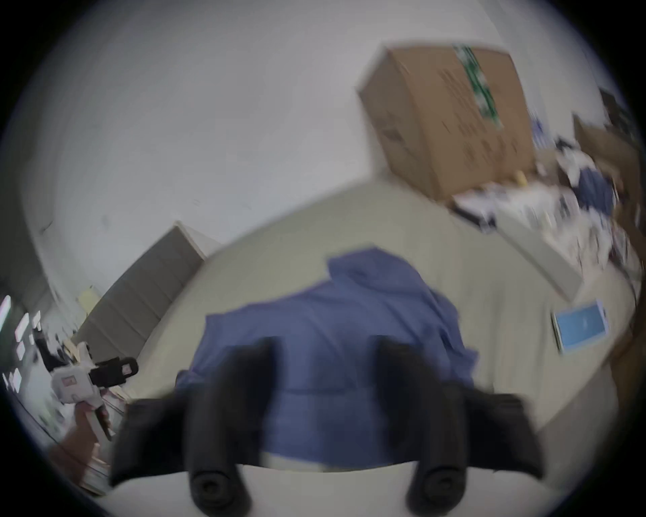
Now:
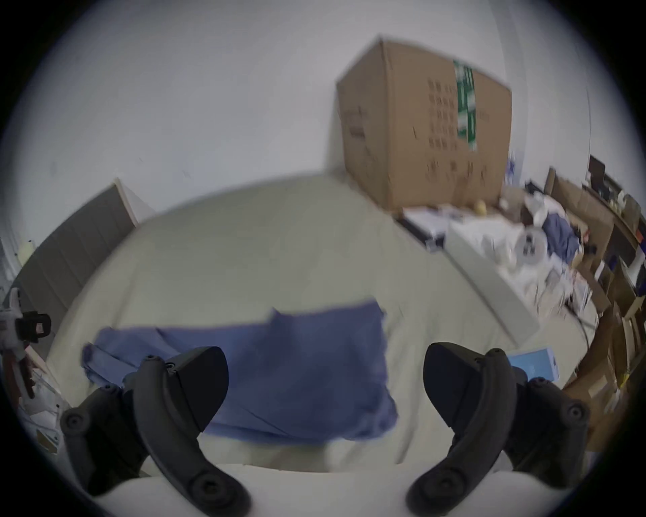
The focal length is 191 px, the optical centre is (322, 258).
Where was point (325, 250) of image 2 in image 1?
[397, 249]
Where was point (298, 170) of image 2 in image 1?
[347, 181]
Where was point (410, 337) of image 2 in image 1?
[480, 308]
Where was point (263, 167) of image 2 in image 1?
[315, 185]
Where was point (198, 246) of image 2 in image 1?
[279, 266]
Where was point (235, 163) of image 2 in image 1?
[287, 187]
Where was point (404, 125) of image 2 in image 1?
[434, 121]
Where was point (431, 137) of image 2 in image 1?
[459, 125]
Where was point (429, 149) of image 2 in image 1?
[461, 137]
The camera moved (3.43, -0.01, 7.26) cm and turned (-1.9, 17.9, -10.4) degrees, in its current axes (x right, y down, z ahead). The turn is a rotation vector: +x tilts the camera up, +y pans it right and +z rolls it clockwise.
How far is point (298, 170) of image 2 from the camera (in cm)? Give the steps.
Same point in image 1: (347, 181)
Lens distortion: too large to triangulate
Estimated depth ≈ 99.8 cm
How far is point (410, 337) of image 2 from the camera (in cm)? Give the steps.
Same point in image 1: (480, 308)
Lens distortion: too large to triangulate
Estimated depth ≈ 24.7 cm
